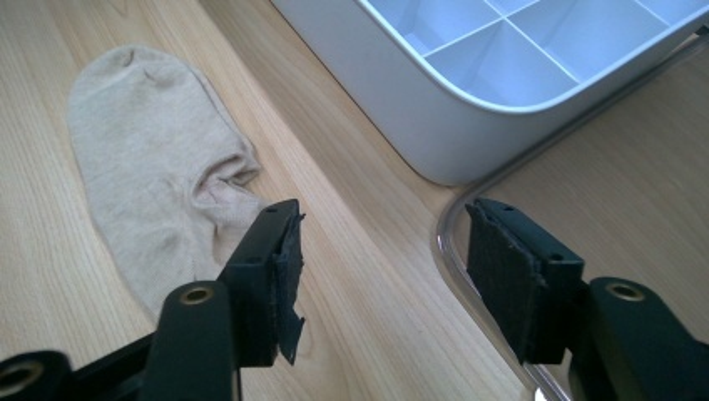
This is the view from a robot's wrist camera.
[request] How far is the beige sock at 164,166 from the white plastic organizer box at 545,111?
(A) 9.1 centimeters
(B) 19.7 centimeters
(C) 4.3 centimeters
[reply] B
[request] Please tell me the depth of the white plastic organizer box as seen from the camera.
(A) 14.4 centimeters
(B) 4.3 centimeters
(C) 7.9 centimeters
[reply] A
